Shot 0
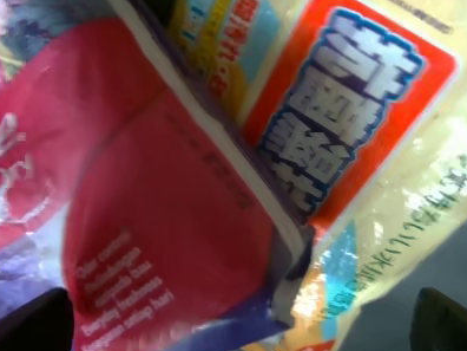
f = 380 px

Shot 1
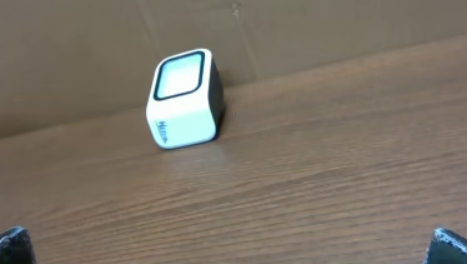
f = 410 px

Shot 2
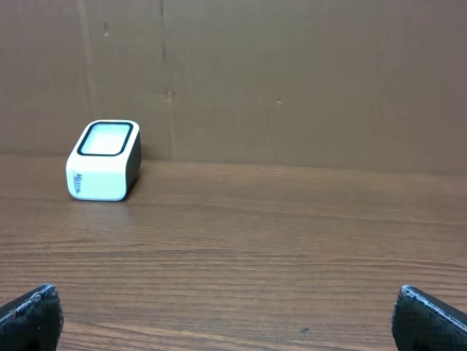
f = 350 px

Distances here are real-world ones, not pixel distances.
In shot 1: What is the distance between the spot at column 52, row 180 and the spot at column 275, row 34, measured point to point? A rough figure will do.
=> Approx. 39 centimeters
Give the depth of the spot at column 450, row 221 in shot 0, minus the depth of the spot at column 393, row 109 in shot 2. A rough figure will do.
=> -47 centimeters
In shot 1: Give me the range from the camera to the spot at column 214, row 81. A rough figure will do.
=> Approx. 56 centimeters
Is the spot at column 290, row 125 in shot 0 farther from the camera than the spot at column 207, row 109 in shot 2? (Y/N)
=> N
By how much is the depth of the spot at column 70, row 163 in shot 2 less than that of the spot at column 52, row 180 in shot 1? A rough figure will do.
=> 10 centimeters
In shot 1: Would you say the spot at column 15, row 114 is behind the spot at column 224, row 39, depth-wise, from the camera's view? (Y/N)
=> Y
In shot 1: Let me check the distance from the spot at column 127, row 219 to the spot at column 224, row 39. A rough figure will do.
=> Approx. 32 centimeters
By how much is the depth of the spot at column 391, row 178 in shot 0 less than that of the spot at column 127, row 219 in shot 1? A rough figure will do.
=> 33 centimeters
